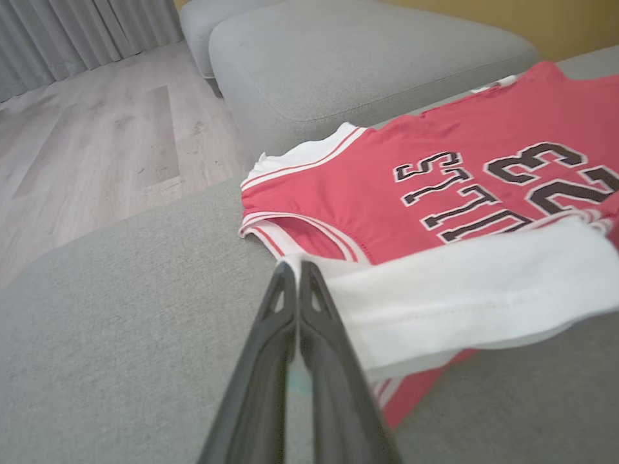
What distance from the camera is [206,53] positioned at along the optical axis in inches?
59.88

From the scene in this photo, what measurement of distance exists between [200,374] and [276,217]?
13.5 centimetres

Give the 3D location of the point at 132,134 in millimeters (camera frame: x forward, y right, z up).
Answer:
(1493, -855, 473)

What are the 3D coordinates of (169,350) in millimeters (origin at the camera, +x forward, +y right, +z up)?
(207, -96, -81)

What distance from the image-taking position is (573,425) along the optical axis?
5.77 inches

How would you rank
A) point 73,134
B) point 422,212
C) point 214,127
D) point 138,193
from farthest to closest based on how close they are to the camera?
point 73,134 → point 214,127 → point 138,193 → point 422,212

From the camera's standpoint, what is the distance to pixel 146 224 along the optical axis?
1.106ft

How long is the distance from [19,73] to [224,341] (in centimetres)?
377.7

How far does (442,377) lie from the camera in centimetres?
16.9

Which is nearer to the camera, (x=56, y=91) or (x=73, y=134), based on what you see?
(x=73, y=134)

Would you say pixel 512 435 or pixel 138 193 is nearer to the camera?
pixel 512 435

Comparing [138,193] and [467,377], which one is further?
[138,193]

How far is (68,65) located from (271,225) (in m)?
3.58

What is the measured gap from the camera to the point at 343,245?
0.773ft

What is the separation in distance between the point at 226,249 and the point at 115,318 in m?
0.10

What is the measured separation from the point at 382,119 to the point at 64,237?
3.375 feet

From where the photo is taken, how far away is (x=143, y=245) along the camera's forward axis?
30.3cm

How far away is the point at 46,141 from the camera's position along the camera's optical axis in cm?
164.5

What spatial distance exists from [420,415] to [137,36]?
363.6cm

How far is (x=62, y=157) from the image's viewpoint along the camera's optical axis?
1.44 metres

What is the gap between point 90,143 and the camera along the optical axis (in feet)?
4.96

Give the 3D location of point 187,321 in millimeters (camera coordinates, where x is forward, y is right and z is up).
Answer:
(221, -88, -65)

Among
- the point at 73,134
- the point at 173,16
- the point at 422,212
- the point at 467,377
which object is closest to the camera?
the point at 467,377
